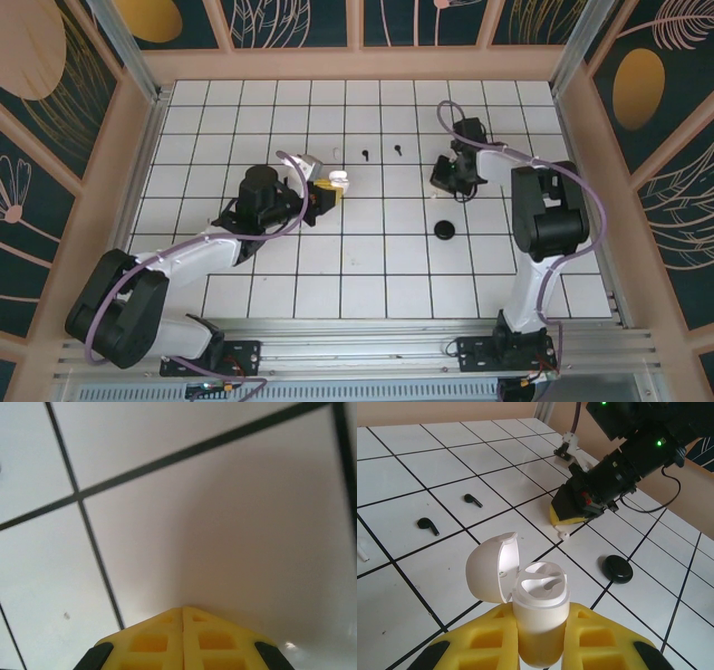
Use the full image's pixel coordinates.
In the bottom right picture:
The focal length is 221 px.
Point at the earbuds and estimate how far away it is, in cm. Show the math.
Location: (428, 525)
Edges: (418, 520), (437, 529)
Size in the image = √((437 − 418)² + (529 − 520)²) = 21 px
Physical size ≈ 2.9 cm
Depth = focal length × physical size / size in the image = 221 × 2.9 / 21 = 30.5 cm
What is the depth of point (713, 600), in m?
0.388
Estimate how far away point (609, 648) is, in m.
0.065
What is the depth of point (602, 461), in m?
0.314
